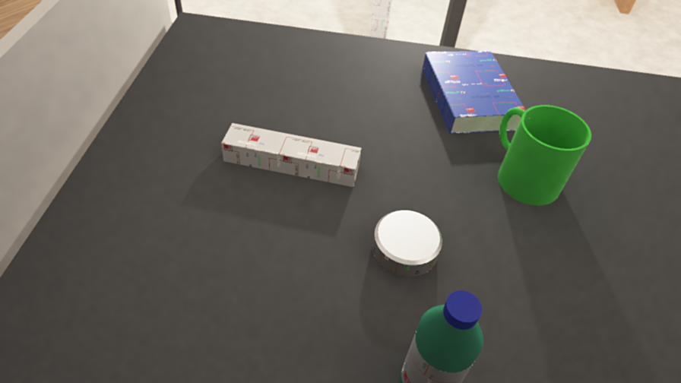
Question: Estimate the true distance between the mug near x=537, y=161 and the book near x=470, y=91. [meters] Return JSON.
Answer: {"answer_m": 0.215}

Question: Work out how far the can near x=407, y=243 is from the camera's viewpoint. [meters] Return JSON.
Answer: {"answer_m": 0.634}

Question: If you measured straight from the can near x=407, y=243 to the box near x=291, y=154 with a ruler, what would you get? [meters] Return JSON.
Answer: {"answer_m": 0.209}

Question: Is the book near x=470, y=91 nearer the camera than the mug near x=537, y=161, or is it the reverse? Return JSON.
Answer: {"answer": "mug"}

Question: From where this photo was taken, how far away is the surface at x=251, y=159? [meters] Return JSON.
Answer: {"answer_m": 0.740}

Question: Which of the box near x=291, y=154 and the surface at x=159, y=293 is the camera farther from? Return JSON.
Answer: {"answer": "box near x=291, y=154"}

Question: I'd like to know which is nearer the camera: the surface at x=251, y=14 or the surface at x=489, y=323. Return JSON.
Answer: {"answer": "surface at x=489, y=323"}

